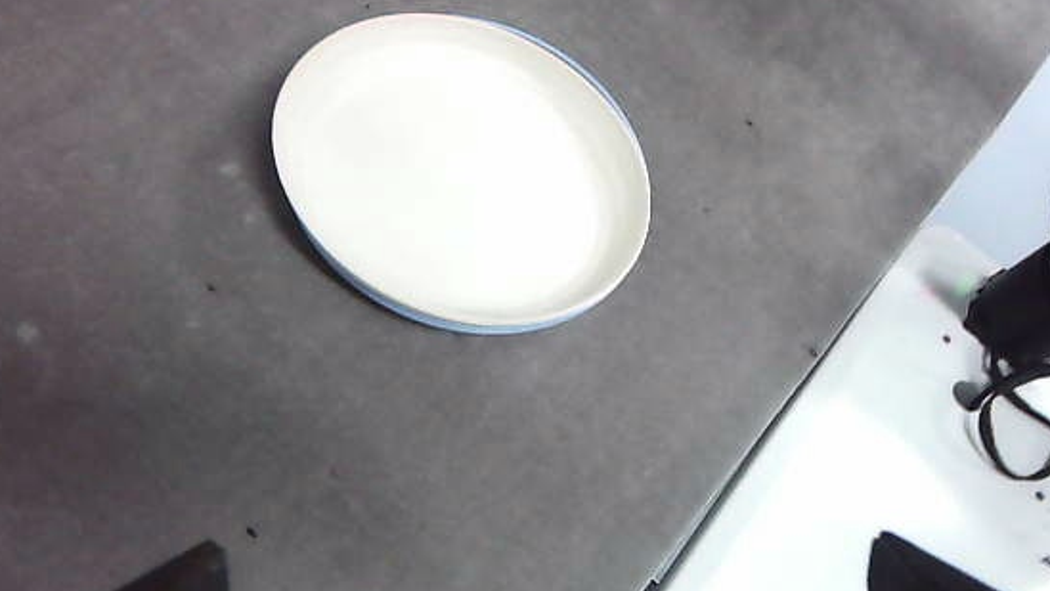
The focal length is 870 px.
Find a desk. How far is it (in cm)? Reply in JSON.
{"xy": [115, 180], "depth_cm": 43.3}
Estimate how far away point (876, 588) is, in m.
0.119
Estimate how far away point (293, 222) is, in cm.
45.2
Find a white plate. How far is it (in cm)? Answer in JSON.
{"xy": [463, 173], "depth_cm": 48.3}
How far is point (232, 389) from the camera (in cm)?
40.8
